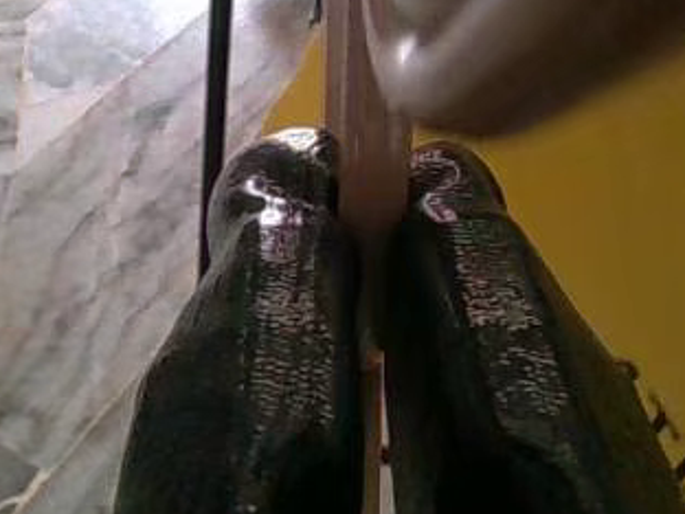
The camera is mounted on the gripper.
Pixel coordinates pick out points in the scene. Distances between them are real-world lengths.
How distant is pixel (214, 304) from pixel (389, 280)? 1.8 cm
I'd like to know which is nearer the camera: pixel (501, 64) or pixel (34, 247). Pixel (501, 64)
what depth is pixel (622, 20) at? 6.5 cm
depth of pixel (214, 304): 7.1 cm
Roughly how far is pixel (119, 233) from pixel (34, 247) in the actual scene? 10.0 cm
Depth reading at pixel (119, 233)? 105.8 cm
